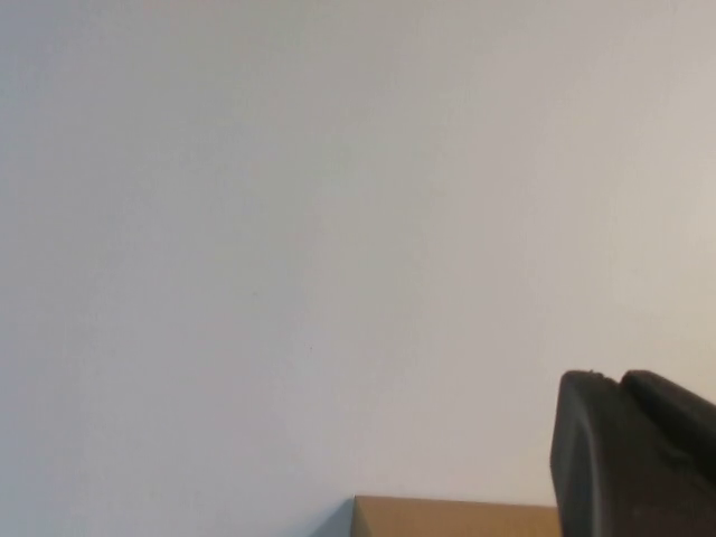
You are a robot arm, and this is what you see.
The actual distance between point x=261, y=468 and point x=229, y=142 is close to 26.0 cm.
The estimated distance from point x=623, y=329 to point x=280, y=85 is 34.4 cm.
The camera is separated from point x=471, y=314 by 55.4 cm.
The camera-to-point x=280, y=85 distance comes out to 50.2 cm.
